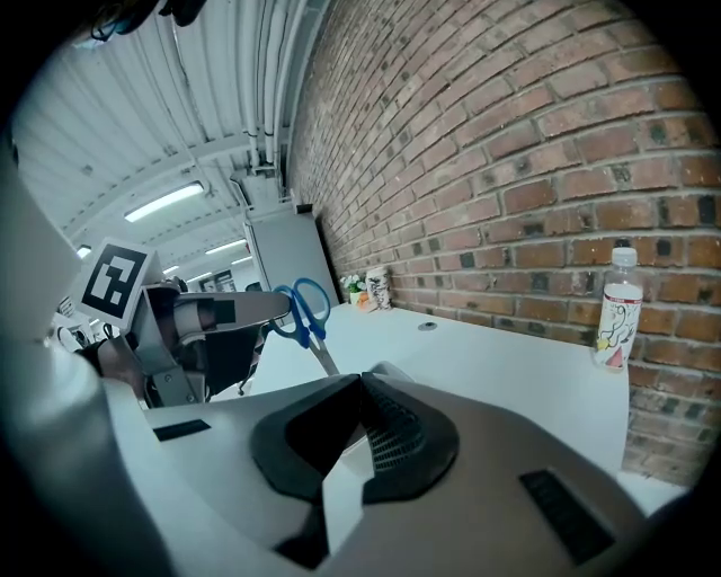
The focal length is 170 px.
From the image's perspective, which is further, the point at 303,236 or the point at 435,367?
the point at 303,236

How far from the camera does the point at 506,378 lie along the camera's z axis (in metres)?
0.210

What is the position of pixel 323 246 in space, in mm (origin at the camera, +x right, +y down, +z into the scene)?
(-343, -407, 1549)

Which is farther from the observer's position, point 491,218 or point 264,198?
point 264,198

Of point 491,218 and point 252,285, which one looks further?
point 252,285

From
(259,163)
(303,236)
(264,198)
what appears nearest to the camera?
(303,236)

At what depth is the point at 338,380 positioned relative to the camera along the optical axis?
0.095 m

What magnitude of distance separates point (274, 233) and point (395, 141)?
108.3cm

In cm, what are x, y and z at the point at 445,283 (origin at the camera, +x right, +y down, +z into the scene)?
(26.2, -1.9, 49.1)

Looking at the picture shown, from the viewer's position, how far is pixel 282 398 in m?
0.069

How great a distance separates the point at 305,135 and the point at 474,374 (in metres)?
1.761

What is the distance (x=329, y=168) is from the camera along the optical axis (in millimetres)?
925

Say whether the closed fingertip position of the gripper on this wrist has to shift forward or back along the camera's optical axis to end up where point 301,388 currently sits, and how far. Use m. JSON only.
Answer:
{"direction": "back", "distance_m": 0.025}

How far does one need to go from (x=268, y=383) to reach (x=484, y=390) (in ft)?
1.663

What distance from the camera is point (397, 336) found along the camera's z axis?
19.35 inches

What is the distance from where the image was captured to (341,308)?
1.022 metres

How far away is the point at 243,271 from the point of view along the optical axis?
13.620 ft

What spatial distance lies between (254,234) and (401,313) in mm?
1188

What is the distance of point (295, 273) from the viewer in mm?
1283

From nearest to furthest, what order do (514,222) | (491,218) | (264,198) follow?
(514,222) < (491,218) < (264,198)

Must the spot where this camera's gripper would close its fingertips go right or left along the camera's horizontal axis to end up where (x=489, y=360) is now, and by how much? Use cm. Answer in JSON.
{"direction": "right", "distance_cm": 25.3}

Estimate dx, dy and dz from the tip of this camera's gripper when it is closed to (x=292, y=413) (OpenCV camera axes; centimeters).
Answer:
(-2.1, -0.2, -4.8)

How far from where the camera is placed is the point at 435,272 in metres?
0.514

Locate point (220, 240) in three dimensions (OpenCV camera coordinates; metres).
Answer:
(-3.798, -1.329, 3.754)

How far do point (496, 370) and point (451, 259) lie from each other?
0.311 m

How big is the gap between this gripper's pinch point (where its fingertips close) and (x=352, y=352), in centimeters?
39.4

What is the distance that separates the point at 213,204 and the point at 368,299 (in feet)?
12.752
